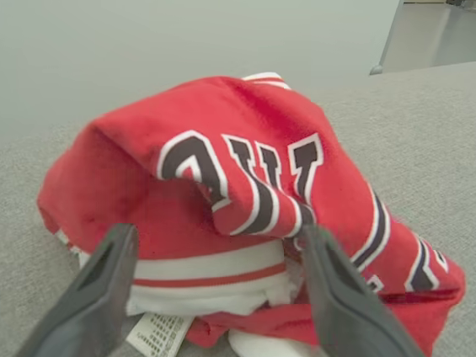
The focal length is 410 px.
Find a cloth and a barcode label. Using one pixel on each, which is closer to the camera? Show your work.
Cloth: at (212, 163), depth ~ 12.1 cm
Barcode label: at (156, 336), depth ~ 18.7 cm
Comparison: 12.1 < 18.7
Closer: cloth
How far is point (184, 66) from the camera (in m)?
0.734
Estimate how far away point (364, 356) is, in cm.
7.1
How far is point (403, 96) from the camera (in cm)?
45.8
